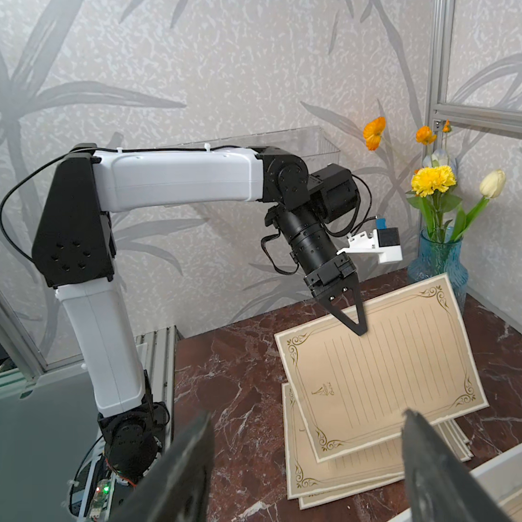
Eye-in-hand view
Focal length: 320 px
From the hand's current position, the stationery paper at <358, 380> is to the right.
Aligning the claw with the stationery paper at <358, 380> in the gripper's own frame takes 7.0 cm right and 26.7 cm down.
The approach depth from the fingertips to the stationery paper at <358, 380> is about 25.1 cm.
